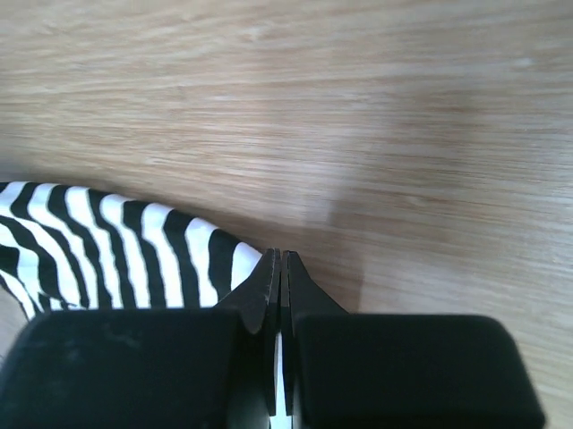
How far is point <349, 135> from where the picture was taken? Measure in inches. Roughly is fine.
Roughly 6in
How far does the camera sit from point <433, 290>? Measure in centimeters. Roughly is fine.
Roughly 15cm
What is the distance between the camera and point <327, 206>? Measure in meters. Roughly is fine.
Roughly 0.16m
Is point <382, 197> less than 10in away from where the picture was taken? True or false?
True
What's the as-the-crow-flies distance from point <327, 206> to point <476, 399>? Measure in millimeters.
Roughly 133mm
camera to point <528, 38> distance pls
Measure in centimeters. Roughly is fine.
Roughly 10cm
